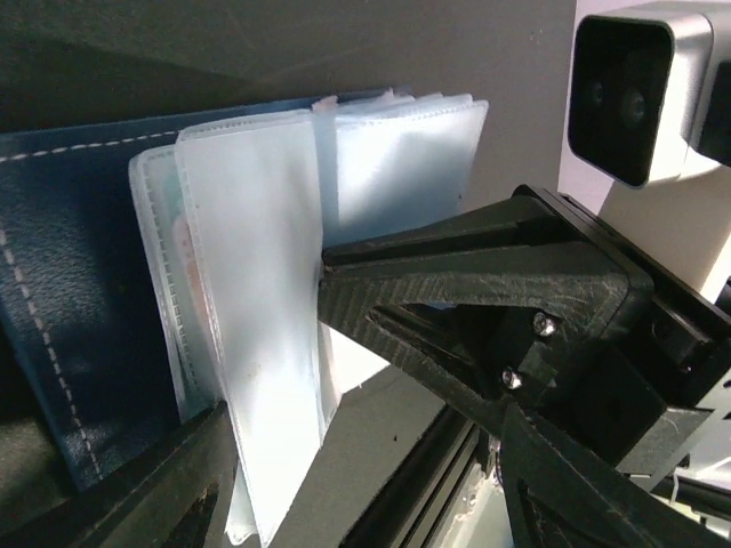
How far away from the viewer does the dark navy-blue folding card holder at (x=80, y=298) sit? [centimeters] Approximately 8.3 centimeters.
How far is pixel (x=492, y=31) from where the picture was taken? [centimeters] Somewhere near 27.8 centimeters.
Give me the range from the camera to pixel (x=229, y=176). [centimeters] Depth: 8.9 centimeters.
Camera-to-pixel (x=367, y=128) range? [centimeters] About 12.7 centimeters from the camera.
depth from camera for pixel (x=705, y=42)
[centimeters] That's 10.1 centimeters.
Ranking pixel (x=436, y=335) and pixel (x=334, y=287) by distance from the camera, which comes out farther? It's pixel (x=436, y=335).
does pixel (x=583, y=386) exceed 20 centimeters in distance from the camera
Reply YES or NO. NO
